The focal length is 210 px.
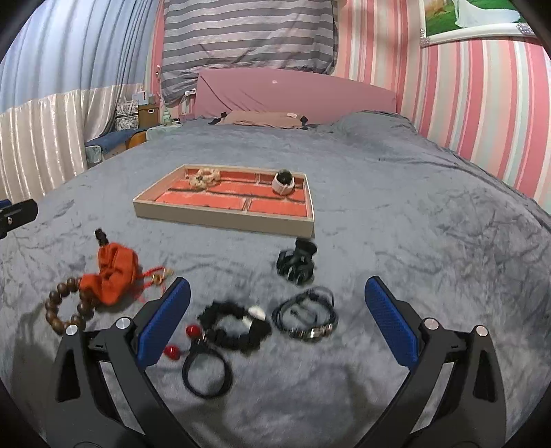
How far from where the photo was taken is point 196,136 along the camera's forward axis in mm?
1057

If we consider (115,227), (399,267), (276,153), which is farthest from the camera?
(276,153)

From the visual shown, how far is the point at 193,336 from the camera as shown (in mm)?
173

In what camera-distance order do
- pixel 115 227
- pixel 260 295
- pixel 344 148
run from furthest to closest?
pixel 344 148, pixel 115 227, pixel 260 295

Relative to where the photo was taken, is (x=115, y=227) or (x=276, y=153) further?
(x=276, y=153)

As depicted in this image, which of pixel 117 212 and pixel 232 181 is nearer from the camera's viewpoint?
pixel 117 212

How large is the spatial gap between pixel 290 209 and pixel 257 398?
34.3cm

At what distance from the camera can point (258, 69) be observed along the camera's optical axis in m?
1.647

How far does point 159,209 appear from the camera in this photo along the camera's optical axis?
0.335 metres

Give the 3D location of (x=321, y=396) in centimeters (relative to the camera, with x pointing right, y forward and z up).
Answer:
(4.1, 13.8, -15.9)

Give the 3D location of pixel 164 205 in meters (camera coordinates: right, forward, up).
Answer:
(-0.191, 0.330, 0.023)

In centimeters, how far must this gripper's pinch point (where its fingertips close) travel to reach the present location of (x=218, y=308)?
10.6

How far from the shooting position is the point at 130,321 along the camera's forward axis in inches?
2.40

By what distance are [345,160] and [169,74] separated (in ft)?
6.707

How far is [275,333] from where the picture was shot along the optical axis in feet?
0.647

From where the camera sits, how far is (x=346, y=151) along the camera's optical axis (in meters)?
1.004

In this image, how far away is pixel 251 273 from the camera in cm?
26.4

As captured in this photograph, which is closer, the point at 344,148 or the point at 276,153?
the point at 276,153

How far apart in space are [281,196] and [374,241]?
0.227m

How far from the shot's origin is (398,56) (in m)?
1.437

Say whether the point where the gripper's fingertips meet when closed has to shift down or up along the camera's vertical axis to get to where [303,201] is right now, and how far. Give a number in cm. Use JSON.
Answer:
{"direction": "up", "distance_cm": 7.5}

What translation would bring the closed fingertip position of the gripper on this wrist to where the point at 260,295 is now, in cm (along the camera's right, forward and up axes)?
(-1.8, 10.8, -5.3)

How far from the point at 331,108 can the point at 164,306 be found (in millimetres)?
2054

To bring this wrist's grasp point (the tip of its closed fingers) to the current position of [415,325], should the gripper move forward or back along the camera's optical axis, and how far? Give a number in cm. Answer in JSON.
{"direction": "back", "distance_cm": 6.6}

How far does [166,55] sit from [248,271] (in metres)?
2.439

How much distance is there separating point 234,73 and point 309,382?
2.205 m

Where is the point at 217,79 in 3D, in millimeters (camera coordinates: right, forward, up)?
(-567, 1690, 1353)
